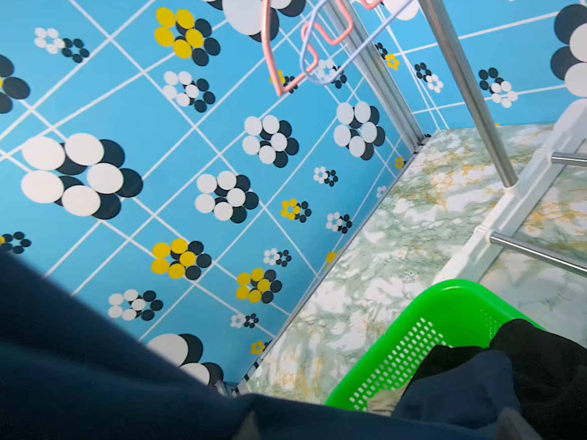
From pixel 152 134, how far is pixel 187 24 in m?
0.192

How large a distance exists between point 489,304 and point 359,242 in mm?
410

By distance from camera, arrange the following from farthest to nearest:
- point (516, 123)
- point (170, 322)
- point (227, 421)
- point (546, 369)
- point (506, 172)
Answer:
1. point (170, 322)
2. point (516, 123)
3. point (506, 172)
4. point (546, 369)
5. point (227, 421)

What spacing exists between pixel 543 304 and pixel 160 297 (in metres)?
0.662

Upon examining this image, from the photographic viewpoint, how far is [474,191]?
0.571 metres

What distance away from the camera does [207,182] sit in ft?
2.346

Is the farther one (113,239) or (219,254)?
(219,254)

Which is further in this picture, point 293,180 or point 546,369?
point 293,180

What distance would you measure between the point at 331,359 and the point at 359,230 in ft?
0.946

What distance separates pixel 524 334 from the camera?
24.3cm

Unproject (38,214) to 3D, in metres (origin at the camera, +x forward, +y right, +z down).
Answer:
(0.632, -0.388, -0.005)

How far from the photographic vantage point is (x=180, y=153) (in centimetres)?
69.0

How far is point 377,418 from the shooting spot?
0.400 feet

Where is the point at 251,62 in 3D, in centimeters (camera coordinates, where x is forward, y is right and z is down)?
(71.3, -7.4, -28.9)

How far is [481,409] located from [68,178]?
0.672m

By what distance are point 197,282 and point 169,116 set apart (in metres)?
0.299

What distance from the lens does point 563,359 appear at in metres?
0.210

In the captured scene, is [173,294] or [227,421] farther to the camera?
[173,294]

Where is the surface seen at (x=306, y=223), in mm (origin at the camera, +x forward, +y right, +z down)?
(809, 38, 8)

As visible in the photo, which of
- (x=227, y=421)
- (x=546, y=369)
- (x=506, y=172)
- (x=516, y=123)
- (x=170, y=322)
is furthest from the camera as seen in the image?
(x=170, y=322)

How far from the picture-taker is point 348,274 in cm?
67.8

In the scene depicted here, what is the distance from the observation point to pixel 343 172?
2.723ft

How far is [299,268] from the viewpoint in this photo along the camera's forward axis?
32.23 inches
